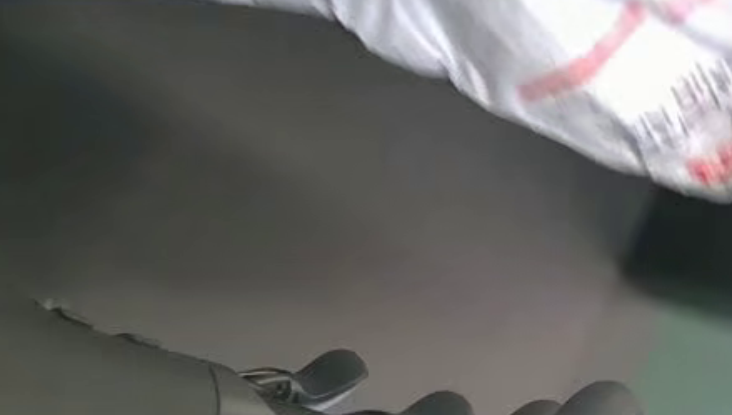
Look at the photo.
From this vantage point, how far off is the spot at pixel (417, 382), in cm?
about 26.0cm
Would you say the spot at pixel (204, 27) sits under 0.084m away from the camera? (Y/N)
N
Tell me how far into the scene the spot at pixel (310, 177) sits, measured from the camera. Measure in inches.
about 9.0in
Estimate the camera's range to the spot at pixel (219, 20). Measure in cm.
about 20.7cm
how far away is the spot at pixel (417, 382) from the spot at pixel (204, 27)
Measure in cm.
about 14.1cm
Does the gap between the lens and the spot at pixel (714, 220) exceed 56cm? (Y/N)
N
